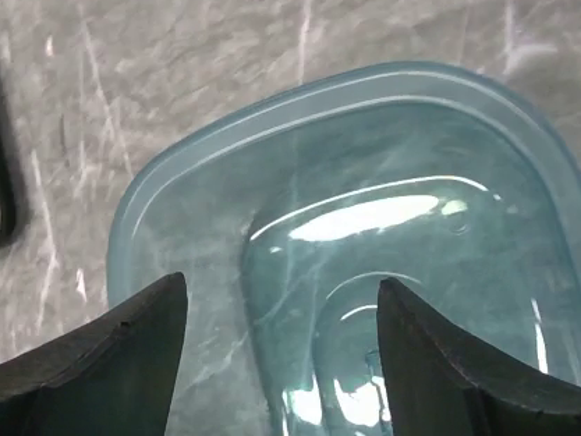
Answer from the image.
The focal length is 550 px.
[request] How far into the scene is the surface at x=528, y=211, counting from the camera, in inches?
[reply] About 10.4 in
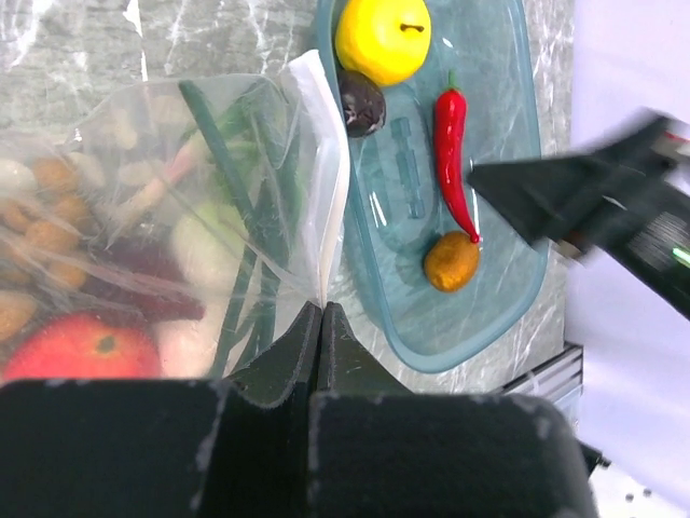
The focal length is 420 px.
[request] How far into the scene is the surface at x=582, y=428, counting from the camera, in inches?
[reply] About 30.1 in
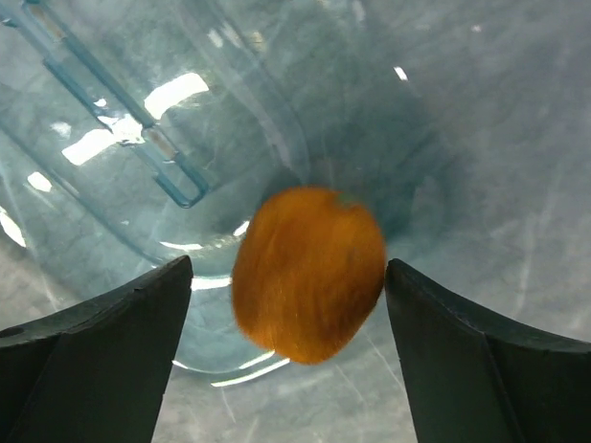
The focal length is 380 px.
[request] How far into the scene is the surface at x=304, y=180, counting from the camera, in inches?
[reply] About 6.2 in
